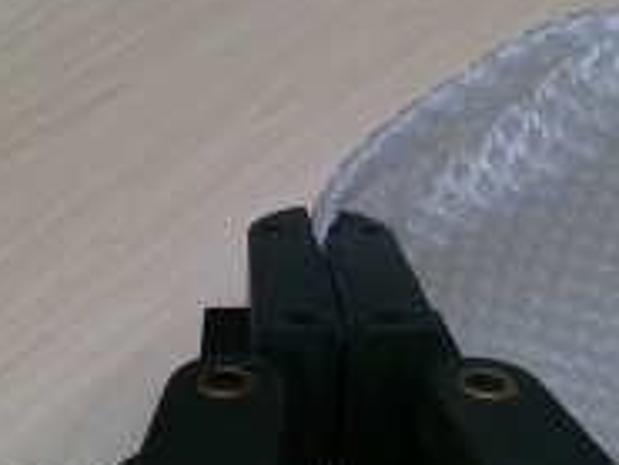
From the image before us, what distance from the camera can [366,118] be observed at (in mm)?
299

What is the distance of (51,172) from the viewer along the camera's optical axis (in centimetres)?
30.5

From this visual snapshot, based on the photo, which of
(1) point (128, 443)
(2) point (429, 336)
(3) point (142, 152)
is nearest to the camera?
(2) point (429, 336)

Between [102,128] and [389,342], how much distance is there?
0.847 feet

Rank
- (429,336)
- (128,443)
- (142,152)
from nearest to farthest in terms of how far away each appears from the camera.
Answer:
(429,336) < (128,443) < (142,152)

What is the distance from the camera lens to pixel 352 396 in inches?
3.26

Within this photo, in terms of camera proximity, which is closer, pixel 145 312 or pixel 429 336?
pixel 429 336

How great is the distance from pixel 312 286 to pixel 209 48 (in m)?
0.253

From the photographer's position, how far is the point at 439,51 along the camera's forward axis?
0.310 m

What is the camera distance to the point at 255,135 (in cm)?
30.2

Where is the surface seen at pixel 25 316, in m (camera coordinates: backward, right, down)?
(-0.275, -0.111, 0.033)

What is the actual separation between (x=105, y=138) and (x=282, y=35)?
0.090 metres

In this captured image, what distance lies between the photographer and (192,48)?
0.327 metres

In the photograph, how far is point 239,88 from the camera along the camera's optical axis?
0.314 meters

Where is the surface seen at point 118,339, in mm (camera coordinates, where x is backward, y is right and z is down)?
(-266, -72, 40)

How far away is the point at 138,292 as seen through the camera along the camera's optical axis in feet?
0.899

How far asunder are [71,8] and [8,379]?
184 mm

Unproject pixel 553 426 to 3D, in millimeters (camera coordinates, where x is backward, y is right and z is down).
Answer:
(-68, 23, 18)

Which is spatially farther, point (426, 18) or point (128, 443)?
point (426, 18)

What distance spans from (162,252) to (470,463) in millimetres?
228

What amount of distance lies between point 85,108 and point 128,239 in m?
0.072

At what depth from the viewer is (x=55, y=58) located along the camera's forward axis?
33.4 cm

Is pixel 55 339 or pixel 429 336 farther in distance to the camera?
pixel 55 339
